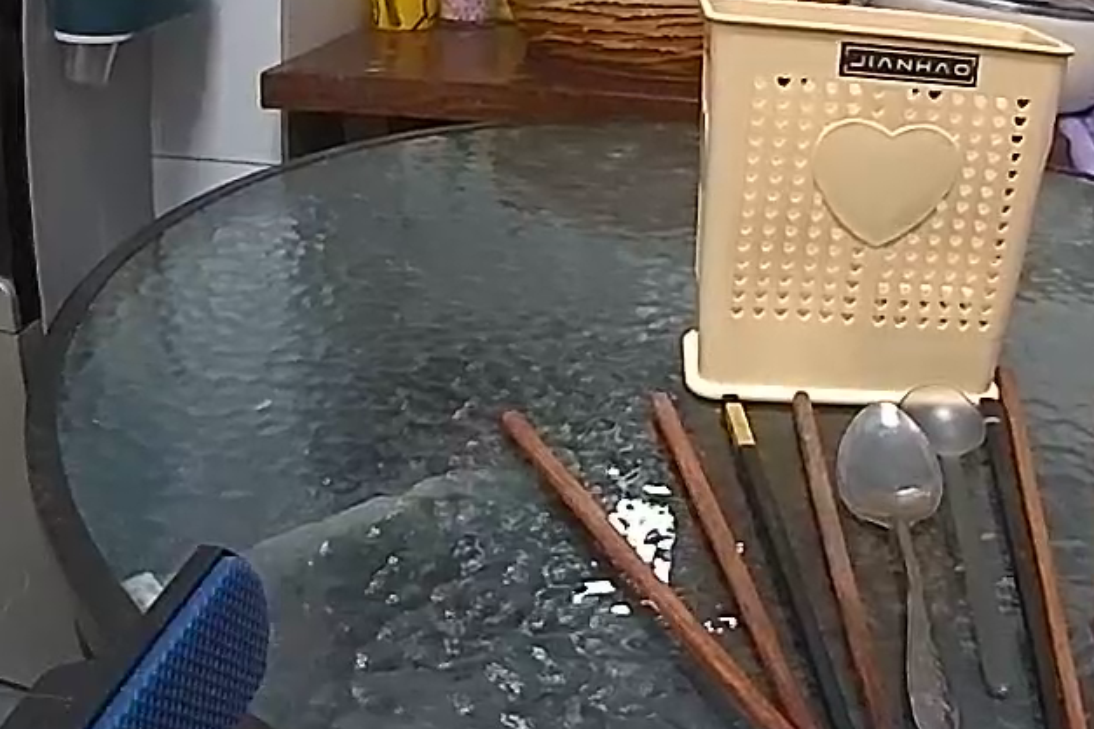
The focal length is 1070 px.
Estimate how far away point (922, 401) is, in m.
0.42
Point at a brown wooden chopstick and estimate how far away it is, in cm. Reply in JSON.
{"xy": [1014, 424], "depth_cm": 41.8}
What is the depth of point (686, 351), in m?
0.47
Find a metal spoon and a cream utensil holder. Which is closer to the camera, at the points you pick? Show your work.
Metal spoon: pixel (888, 480), depth ≈ 36.0 cm
Cream utensil holder: pixel (869, 149), depth ≈ 40.0 cm
Comparison: 36.0 < 40.0
Closer: metal spoon
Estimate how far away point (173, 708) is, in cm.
8.6
